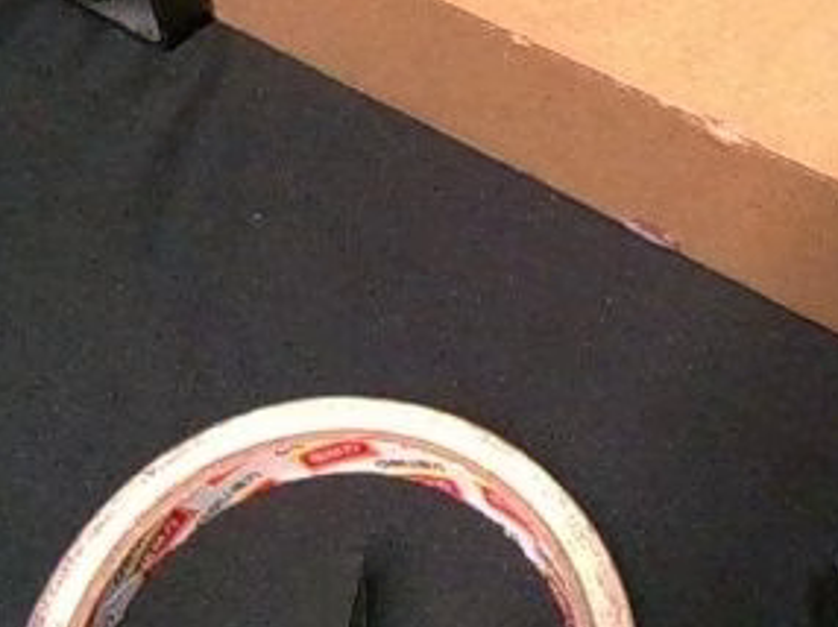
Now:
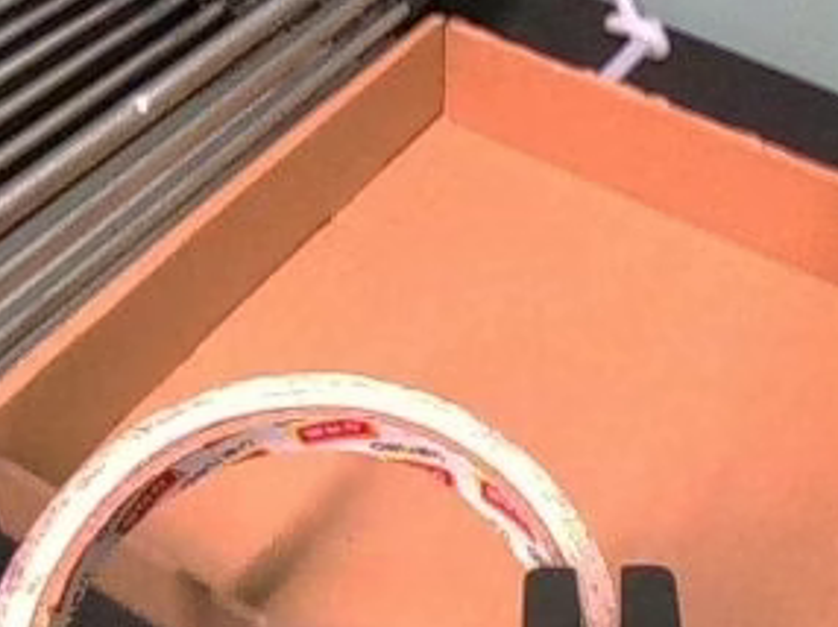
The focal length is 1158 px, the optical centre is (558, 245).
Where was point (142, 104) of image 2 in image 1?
out of view
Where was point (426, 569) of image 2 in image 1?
[660, 63]
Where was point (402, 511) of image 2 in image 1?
[631, 13]
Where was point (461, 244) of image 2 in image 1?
out of view
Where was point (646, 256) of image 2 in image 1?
out of view
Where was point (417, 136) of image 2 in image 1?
out of view
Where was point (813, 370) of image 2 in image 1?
out of view
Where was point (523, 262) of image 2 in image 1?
out of view
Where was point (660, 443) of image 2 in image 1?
out of view
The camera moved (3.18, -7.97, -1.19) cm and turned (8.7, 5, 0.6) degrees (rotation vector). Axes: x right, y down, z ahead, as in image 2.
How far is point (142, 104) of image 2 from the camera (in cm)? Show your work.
Same point in image 1: out of view, so can't triangulate
Depth by eye ≈ 27.5 cm
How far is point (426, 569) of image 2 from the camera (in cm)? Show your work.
Same point in image 1: (660, 63)
Lens distortion: small
Corrected for the turn = (660, 63) rotated by (-8.7, -5, -0.6) degrees = (557, 240)
Parallax in y = 240 - 569 = -329 px
Pixels from centre = 240 - 245 = -5 px
Depth = (focal length × move down - pixels from centre × move ahead) / parallax = (1158 × (-7.97) - (-5) × (-1.19)) / (-329) = (-9229.26 - 5.95) / (-329) = -9235.21 / (-329) = 28.1 cm
